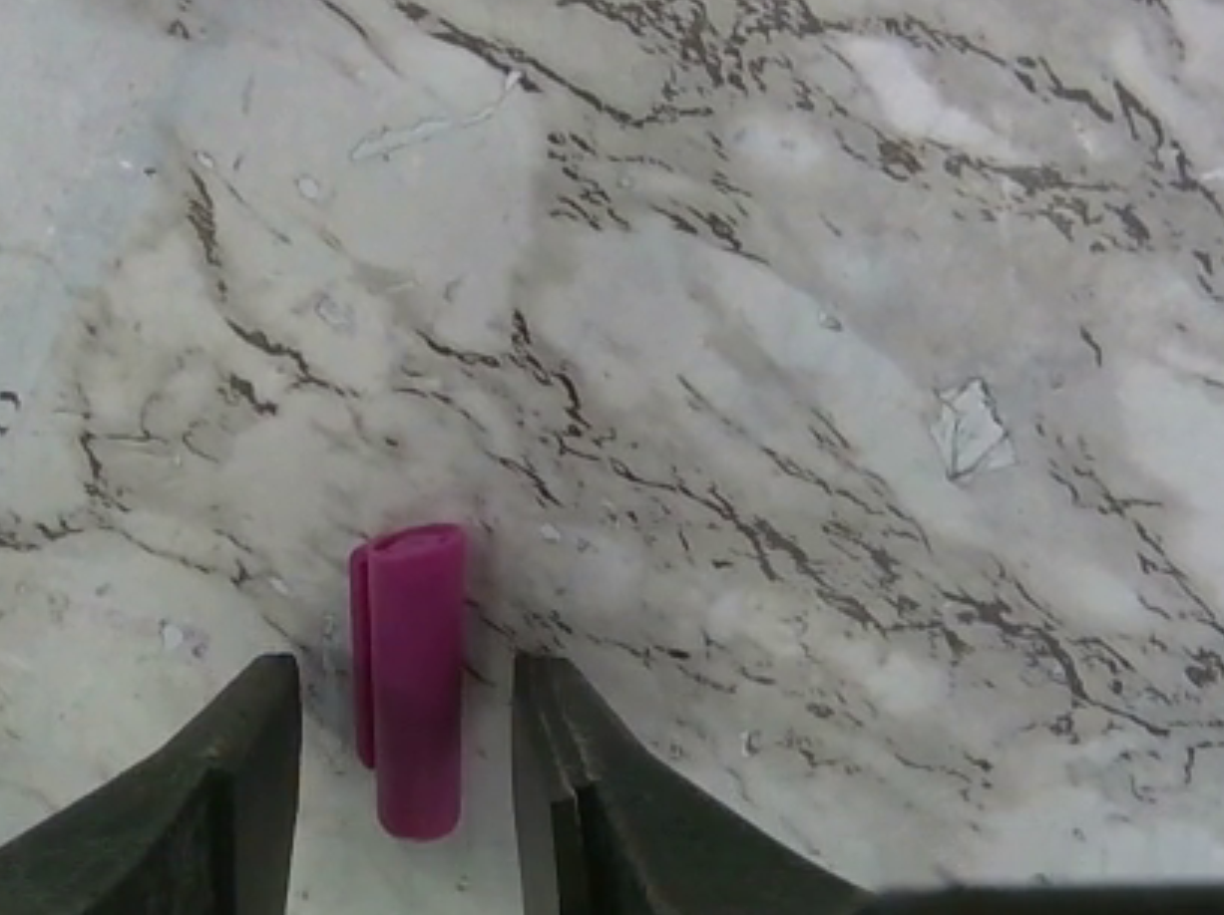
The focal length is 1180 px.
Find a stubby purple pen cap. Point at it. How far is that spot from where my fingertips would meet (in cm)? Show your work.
Where the fingertips would meet: at (406, 676), depth: about 14.9 cm
Stubby purple pen cap: at (411, 572), depth: about 13.8 cm
Forward = object depth - fingertip depth = 13.8 - 14.9 = -1.1 cm
Right of the fingertips: about 0.1 cm
Down from the fingertips: about -1.4 cm
Distance = sqrt(forward^2 + right^2 + down^2) = sqrt((-1.1)^2 + 0.1^2 + (-1.4)^2) = 1.8 cm
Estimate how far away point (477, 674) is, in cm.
15.2
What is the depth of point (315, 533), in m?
0.147
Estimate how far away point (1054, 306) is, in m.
0.127
